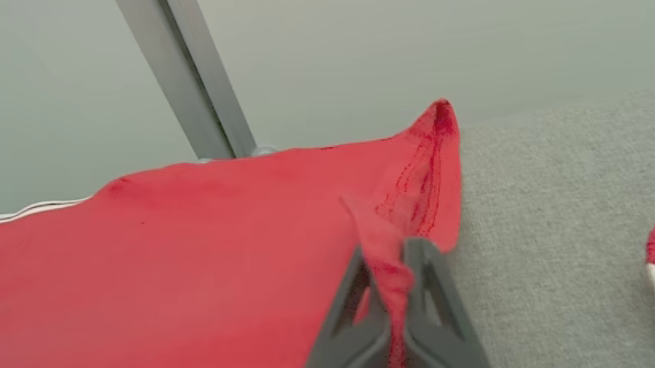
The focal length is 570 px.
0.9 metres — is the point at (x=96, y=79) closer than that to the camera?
Yes.
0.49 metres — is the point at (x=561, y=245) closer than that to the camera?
Yes.
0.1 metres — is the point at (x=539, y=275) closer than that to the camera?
No.
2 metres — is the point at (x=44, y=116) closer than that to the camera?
Yes.
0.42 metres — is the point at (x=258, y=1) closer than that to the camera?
No.
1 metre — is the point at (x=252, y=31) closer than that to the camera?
Yes.
